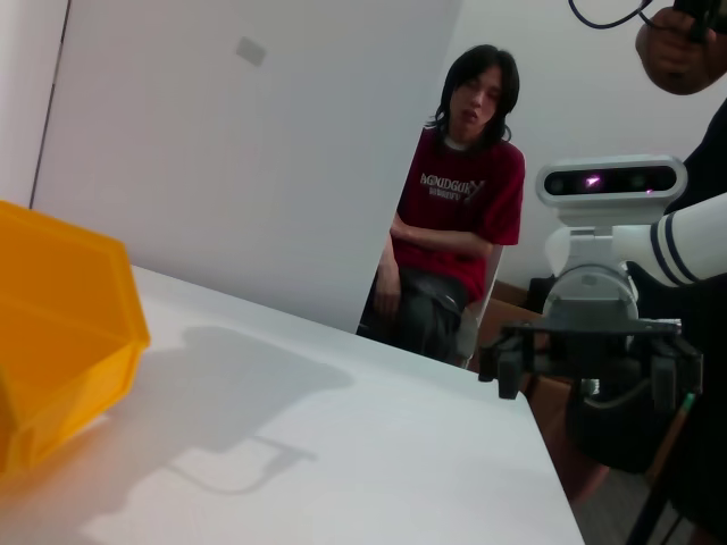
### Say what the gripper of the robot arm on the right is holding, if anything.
The gripper doesn't appear to be holding anything.

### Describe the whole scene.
A white table stands in front of a white partition, with an orange-yellow plastic bin at the left and shadows across the tabletop. A person with dark hair and a dark red T-shirt sits behind the table. At the right is a white robot arm with a dark gripper and a camera mounted on it, and part of another person is visible at the edge.

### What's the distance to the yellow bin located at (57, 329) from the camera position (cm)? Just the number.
46.2

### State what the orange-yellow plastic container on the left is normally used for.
It is normally used for storing and sorting small items or parts.

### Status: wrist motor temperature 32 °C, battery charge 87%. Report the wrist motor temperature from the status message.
The wrist motor temperature is 32 °C.

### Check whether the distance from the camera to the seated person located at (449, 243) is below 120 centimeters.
nope

